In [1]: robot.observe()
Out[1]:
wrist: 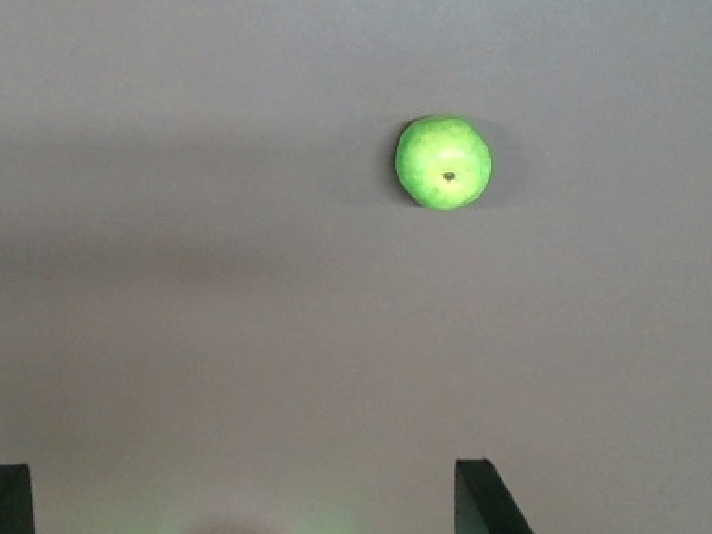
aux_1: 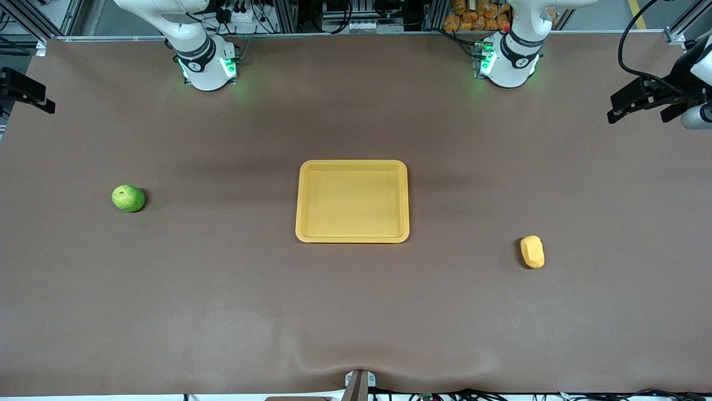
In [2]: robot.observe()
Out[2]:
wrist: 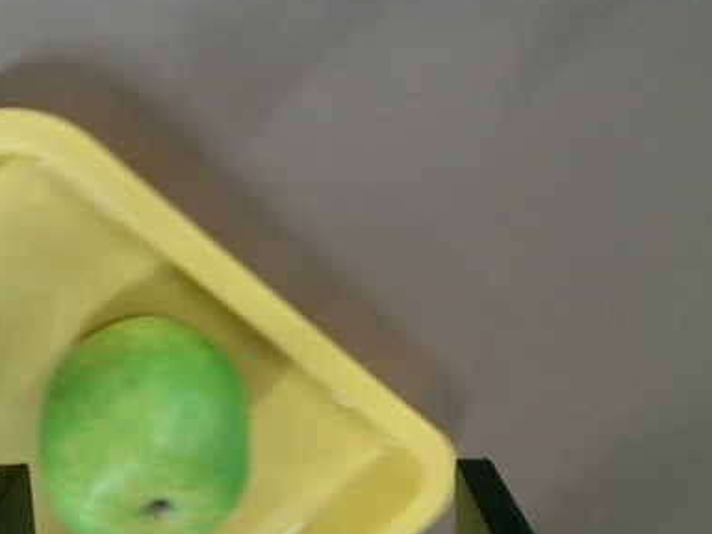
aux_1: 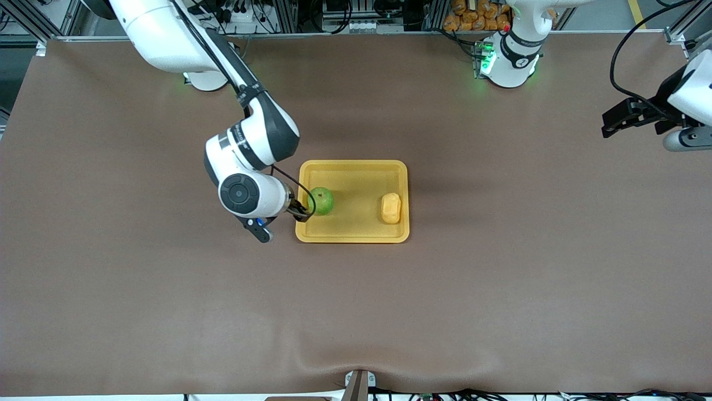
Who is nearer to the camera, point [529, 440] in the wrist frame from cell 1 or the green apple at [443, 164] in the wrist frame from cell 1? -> The green apple at [443, 164] in the wrist frame from cell 1
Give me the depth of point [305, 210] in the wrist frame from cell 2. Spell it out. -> Twenty-nine centimetres
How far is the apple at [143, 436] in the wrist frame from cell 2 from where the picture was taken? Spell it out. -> Twenty-three centimetres
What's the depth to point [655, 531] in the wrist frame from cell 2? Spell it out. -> Forty-four centimetres
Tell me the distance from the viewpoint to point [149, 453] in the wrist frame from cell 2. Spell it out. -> Twenty-three centimetres
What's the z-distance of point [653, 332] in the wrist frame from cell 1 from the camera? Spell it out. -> Seventy-two centimetres
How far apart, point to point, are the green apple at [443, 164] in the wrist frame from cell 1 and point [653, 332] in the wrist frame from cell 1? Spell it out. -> Twenty-nine centimetres
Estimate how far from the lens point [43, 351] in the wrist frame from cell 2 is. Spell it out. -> Twenty-eight centimetres
